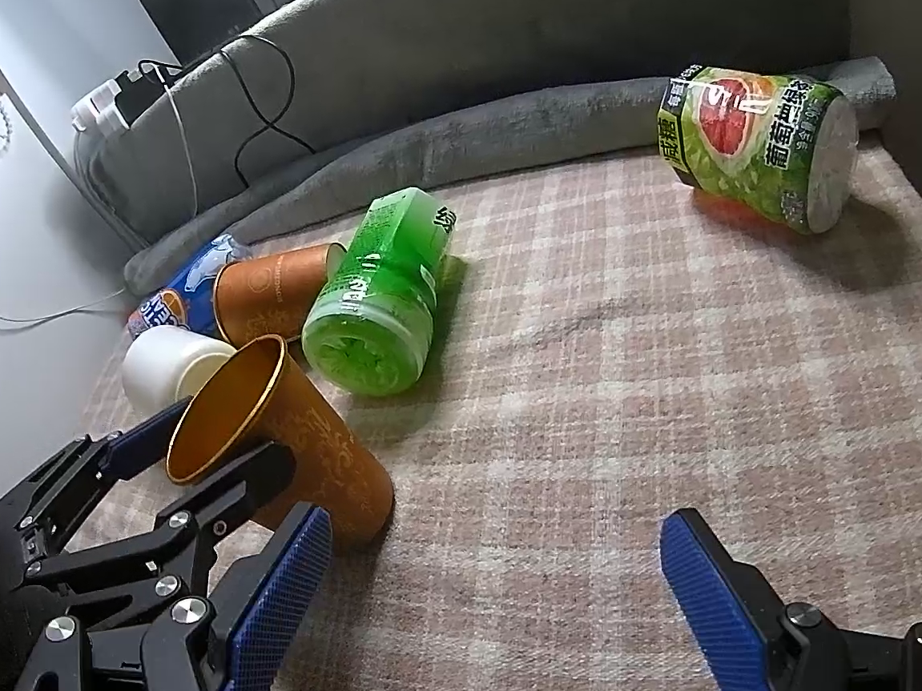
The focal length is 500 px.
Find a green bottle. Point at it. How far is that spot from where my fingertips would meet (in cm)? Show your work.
Where the fingertips would meet: at (495, 517), depth ≈ 12.9 cm
Green bottle: at (369, 328), depth ≈ 22.5 cm
Ahead = object depth - fingertip depth = 22.5 - 12.9 = 9.6 cm
Right of the fingertips ≈ -5.8 cm
Down from the fingertips ≈ -6.1 cm
Straight-line distance = √(ahead² + right² + down²) = √(9.6² + (-5.8)² + (-6.1)²) = 12.8 cm
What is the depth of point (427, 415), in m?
0.248
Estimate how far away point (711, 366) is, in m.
0.207
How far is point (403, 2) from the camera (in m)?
0.294
